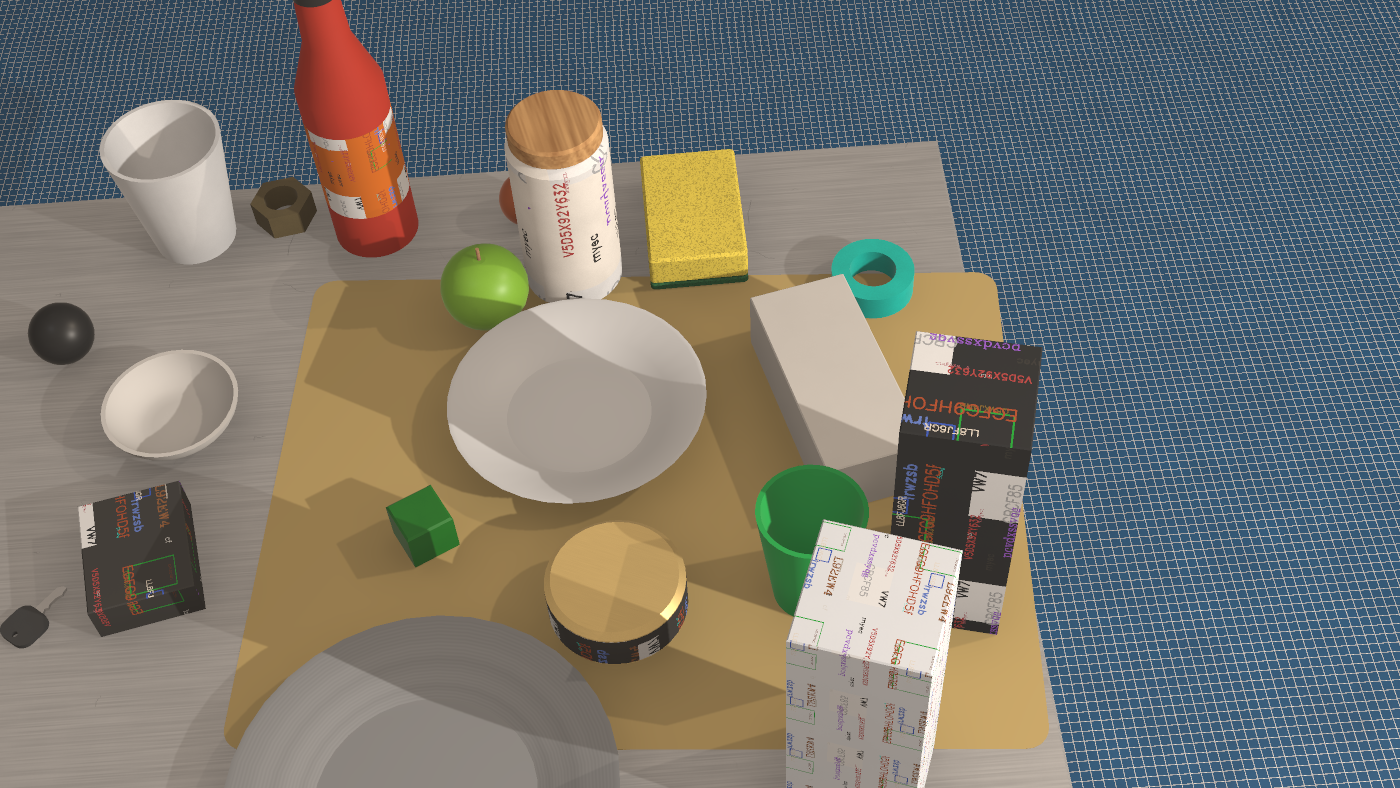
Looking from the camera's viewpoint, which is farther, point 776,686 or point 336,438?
point 336,438

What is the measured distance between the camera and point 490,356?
3.794 ft

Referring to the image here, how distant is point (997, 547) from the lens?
37.69 inches

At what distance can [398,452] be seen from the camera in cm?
113.1

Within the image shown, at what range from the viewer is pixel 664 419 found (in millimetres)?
1128

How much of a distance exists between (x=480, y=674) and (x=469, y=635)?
25mm

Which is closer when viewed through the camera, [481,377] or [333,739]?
[333,739]

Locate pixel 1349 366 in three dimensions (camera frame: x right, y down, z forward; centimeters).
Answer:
(83.7, -3.5, 222.8)

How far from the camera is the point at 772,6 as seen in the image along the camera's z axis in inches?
106.92

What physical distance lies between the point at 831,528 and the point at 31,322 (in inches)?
24.49

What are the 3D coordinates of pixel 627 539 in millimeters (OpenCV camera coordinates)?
(-44, 88, 1040)

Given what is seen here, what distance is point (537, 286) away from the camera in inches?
46.98

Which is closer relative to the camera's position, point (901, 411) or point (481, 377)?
point (901, 411)

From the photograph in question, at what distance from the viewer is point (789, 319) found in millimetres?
1127

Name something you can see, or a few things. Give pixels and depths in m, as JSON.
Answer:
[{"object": "can", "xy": [616, 592], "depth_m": 1.017}, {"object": "cup", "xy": [184, 199], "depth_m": 1.184}]

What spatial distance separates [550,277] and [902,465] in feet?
1.160

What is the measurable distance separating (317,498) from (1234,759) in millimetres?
1192

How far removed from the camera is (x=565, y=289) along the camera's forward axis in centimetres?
118.2
